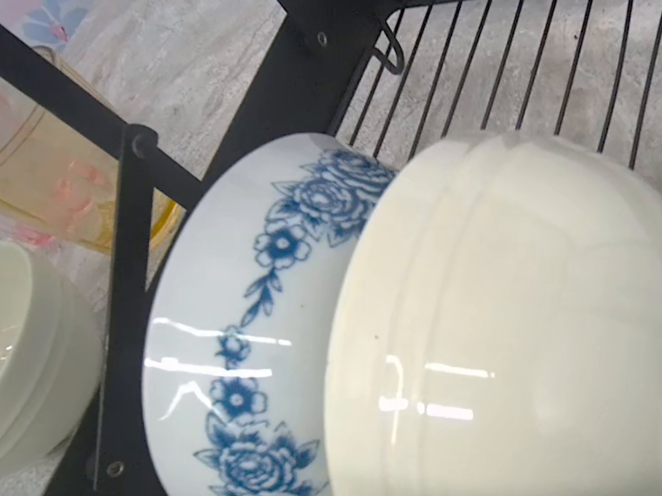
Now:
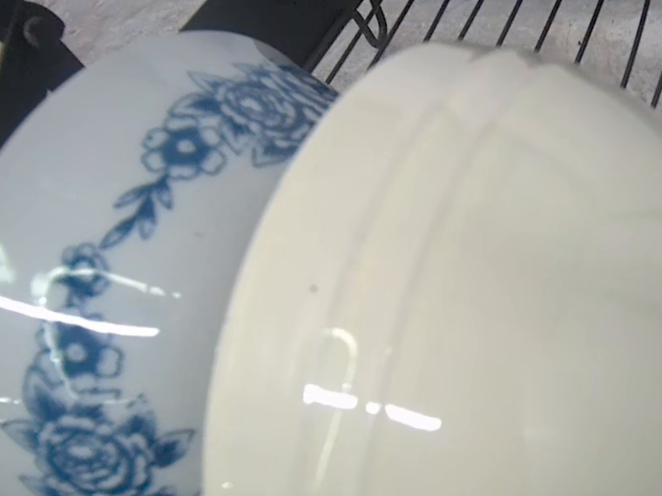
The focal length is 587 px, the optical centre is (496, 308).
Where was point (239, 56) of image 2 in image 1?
[304, 155]
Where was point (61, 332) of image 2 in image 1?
[225, 387]
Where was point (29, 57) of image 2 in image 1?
[139, 168]
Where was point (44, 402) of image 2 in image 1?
[220, 435]
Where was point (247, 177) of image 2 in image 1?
[327, 257]
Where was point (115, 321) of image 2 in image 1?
[259, 370]
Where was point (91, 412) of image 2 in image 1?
[252, 438]
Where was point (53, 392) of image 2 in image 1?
[225, 428]
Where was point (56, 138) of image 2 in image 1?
[197, 251]
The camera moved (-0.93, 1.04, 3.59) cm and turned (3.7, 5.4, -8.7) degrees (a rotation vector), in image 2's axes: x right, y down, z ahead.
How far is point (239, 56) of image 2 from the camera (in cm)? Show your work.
Match in image 1: (304, 155)
Lens distortion: small, but non-square pixels can throw off triangulation
Depth by eye ≈ 11.3 cm
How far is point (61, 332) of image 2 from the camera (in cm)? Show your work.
Match in image 1: (225, 387)
Lens distortion: small
Corrected for the turn = (225, 387) rotated by (-3.7, -5.4, 8.7) degrees = (139, 382)
Shift in x = 139 − 61 = 78 px
Pixels from centre = 139 − 496 = -357 px
Depth = (focal length × move right − pixels from centre × move ahead) ÷ shift = (587 × (-0.93) − (-357) × 3.59) ÷ 78 = (-545.91 − (-1281.63)) ÷ 78 = 735.72 ÷ 78 = 9.4 cm
